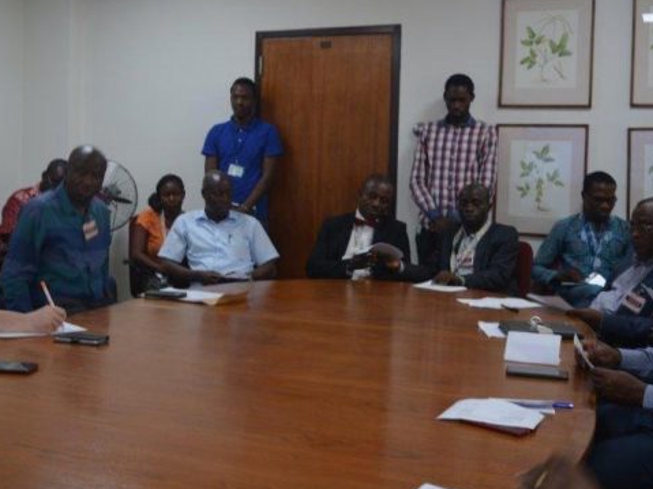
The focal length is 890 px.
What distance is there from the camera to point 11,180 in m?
6.82

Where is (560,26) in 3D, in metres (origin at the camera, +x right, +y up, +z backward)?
(1.44, 1.34, -5.66)

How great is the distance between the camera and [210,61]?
6.53 metres

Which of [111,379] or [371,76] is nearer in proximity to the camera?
[111,379]

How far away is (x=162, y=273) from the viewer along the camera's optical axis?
5.01 m

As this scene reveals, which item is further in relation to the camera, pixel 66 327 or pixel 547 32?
pixel 547 32

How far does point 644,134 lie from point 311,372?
12.7 ft

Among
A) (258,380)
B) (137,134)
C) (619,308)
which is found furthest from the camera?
(137,134)

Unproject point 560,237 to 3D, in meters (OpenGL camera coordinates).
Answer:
(1.37, 0.04, -5.37)

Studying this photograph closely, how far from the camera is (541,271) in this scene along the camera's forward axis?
521cm

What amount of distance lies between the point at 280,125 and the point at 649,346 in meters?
3.56

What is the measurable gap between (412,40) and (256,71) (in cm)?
114

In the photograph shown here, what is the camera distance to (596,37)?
5.63m

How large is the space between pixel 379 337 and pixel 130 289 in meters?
3.94

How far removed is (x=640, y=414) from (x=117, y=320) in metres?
1.65

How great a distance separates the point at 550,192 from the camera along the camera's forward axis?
571 cm

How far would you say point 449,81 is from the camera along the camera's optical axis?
5607 mm

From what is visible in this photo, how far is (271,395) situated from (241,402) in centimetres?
10

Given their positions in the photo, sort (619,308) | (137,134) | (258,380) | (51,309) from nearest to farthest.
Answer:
1. (258,380)
2. (51,309)
3. (619,308)
4. (137,134)

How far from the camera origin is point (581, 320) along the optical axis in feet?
11.4

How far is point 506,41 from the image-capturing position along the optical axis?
5.77 m

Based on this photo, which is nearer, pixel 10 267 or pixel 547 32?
pixel 10 267

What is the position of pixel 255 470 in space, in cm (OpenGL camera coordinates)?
(-12, -40, -155)
